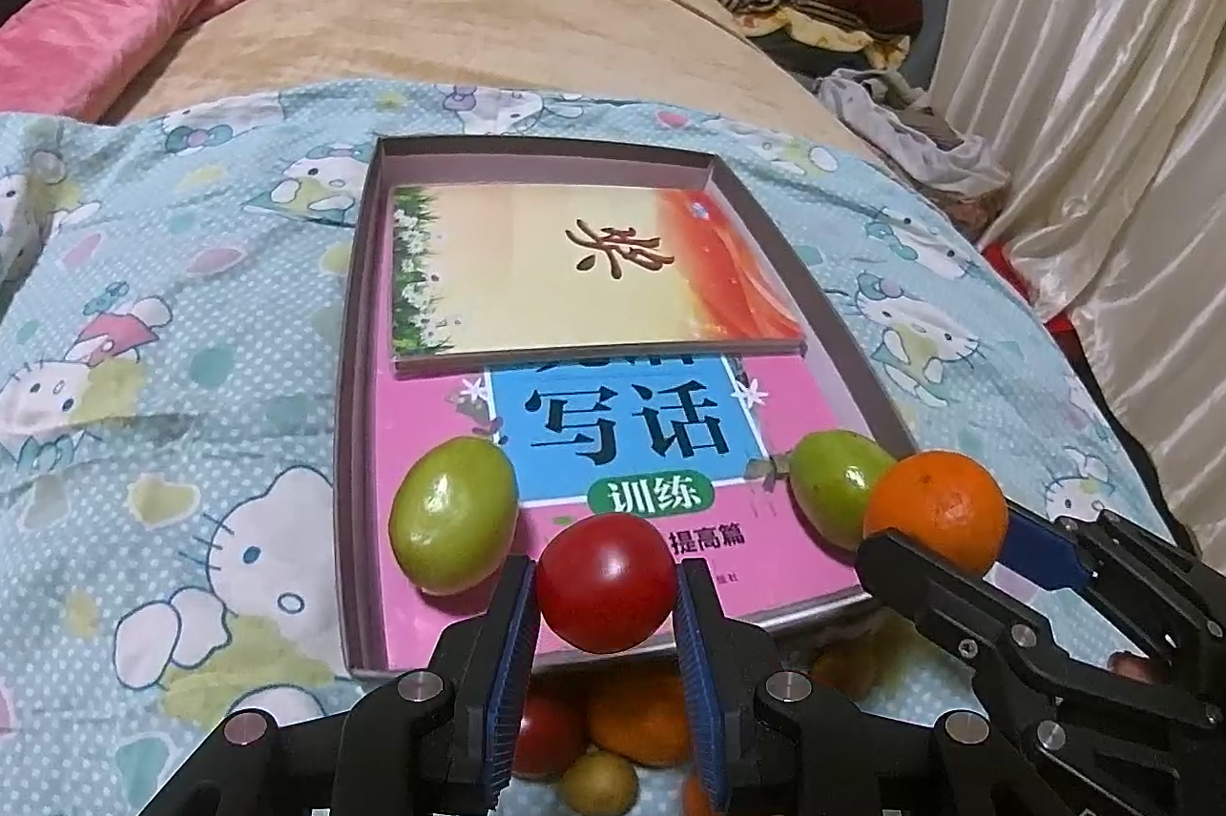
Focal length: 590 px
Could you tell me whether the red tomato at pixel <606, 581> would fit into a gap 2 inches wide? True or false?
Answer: True.
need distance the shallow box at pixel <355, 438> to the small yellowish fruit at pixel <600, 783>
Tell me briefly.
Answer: About 5.7 inches.
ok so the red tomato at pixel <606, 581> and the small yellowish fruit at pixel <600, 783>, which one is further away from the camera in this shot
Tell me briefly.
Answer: Probably the small yellowish fruit.
